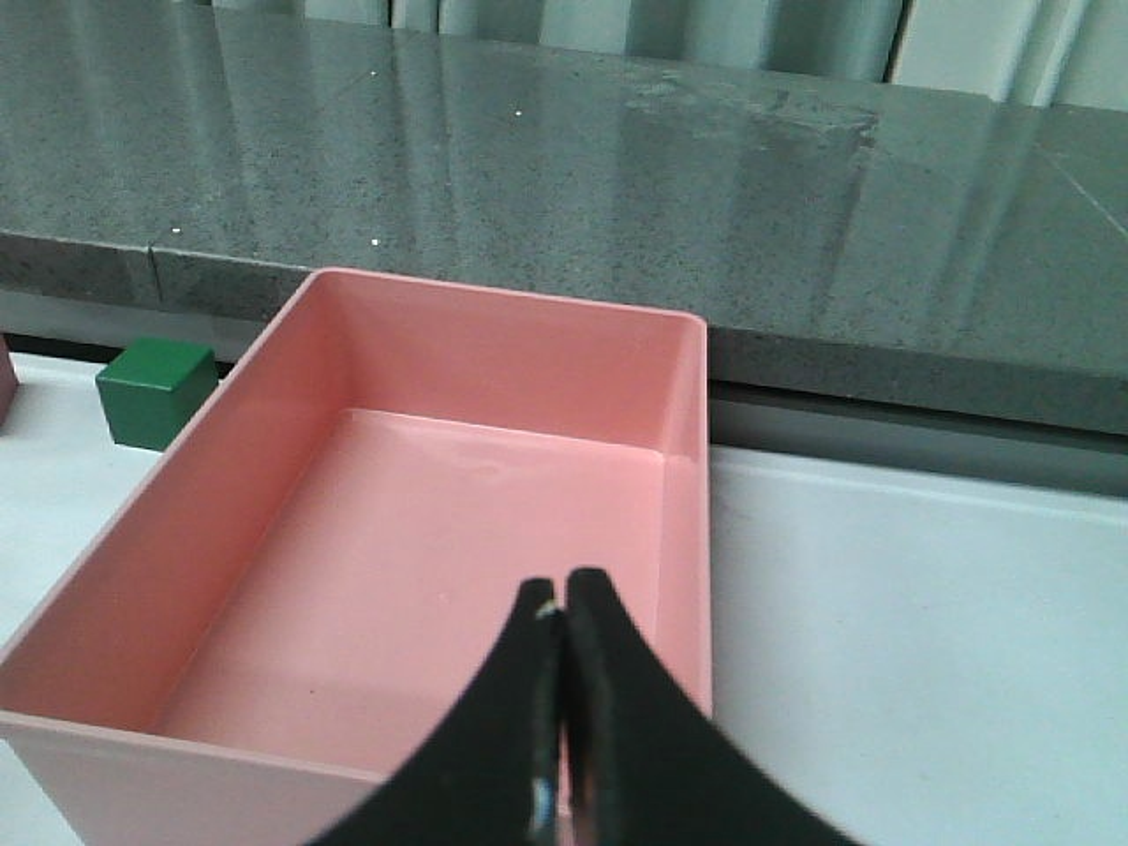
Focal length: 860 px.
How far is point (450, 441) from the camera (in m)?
0.547
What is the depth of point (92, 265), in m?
0.546
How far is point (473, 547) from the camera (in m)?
0.473
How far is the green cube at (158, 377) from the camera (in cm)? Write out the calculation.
Actual size ≈ 6.8 cm
Opposite edges: (112, 434), (186, 345)
Size in the image = √((186 - 112)² + (434 - 345)²) = 116 px
Distance = focal length · actual size / size in the image = 860 · 6.8 / 116 = 50.4 cm
